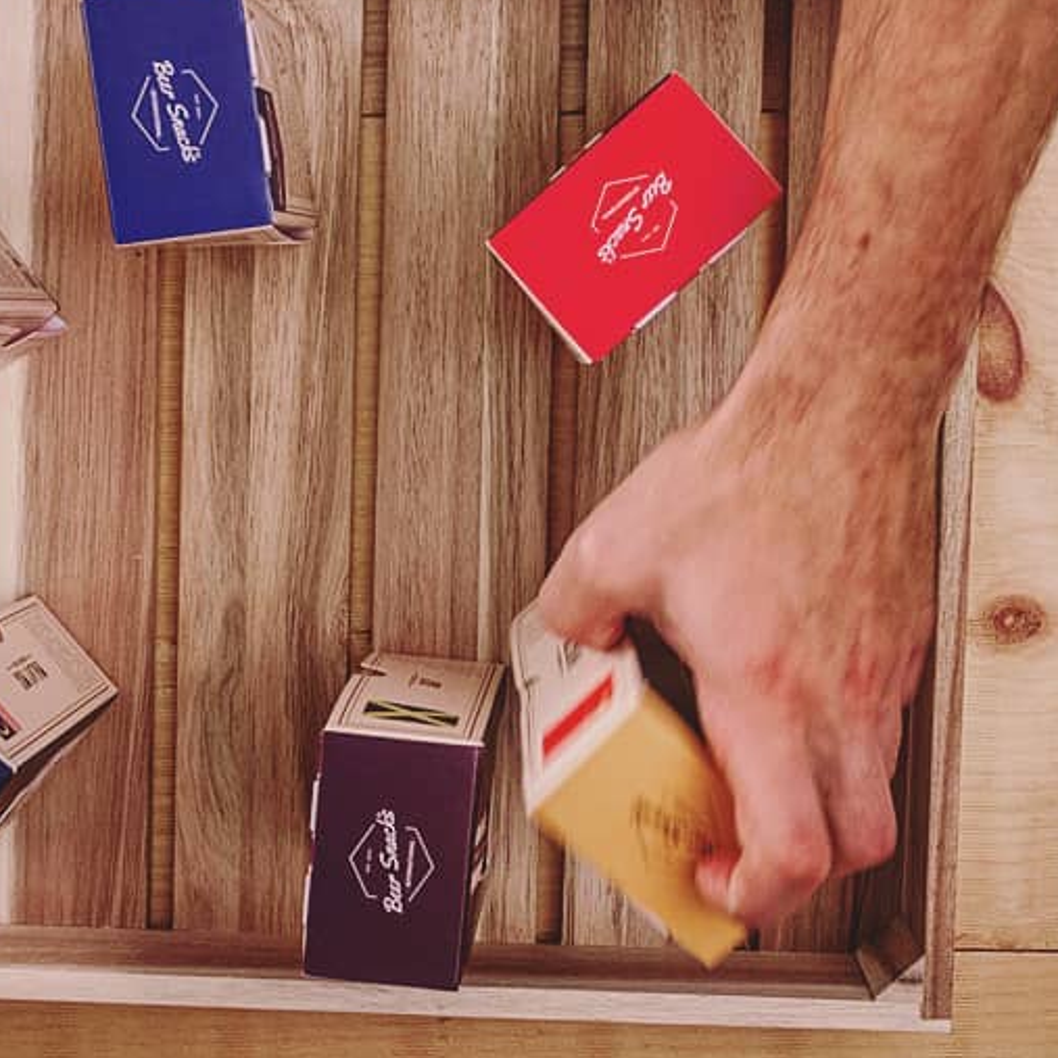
The estimated depth of the purple packaging box at (x=403, y=819) from the camera is 43.2 centimeters.
In camera coordinates, the wooden crate has a depth of 51.4 centimeters.
Depth-wise, of the yellow packaging box at (x=624, y=775) and the point at (x=583, y=236), the nearer is the yellow packaging box at (x=624, y=775).
Measured from the camera, the point at (x=466, y=489) is 50.4 centimeters away.
The distance between the camera and the point at (x=1056, y=756) comes out to 53.2 centimeters.
